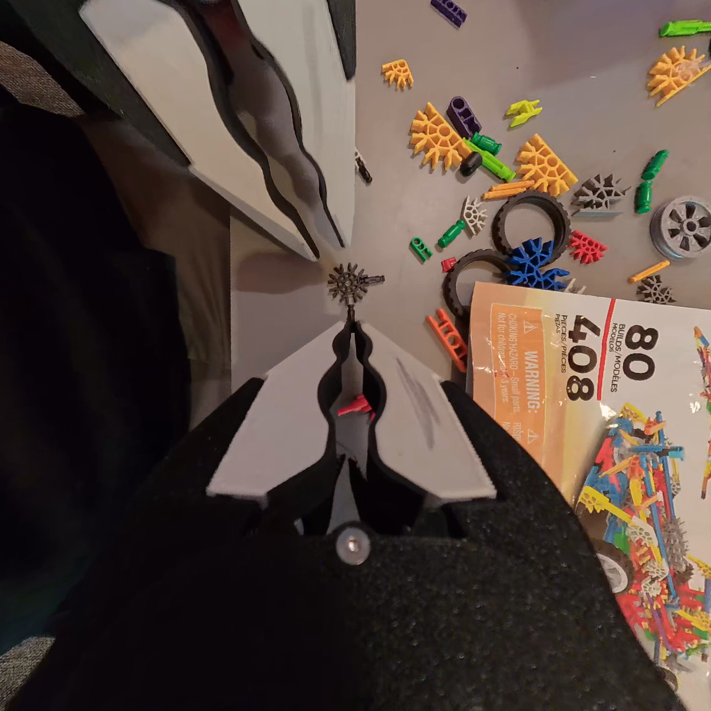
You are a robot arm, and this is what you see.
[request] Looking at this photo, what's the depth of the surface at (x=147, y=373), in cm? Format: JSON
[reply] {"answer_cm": 21}
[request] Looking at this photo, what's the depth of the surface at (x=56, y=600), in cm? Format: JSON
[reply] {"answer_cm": 17}
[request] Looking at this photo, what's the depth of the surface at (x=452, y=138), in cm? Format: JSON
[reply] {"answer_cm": 17}
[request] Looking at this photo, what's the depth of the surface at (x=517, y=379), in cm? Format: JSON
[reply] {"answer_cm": 16}
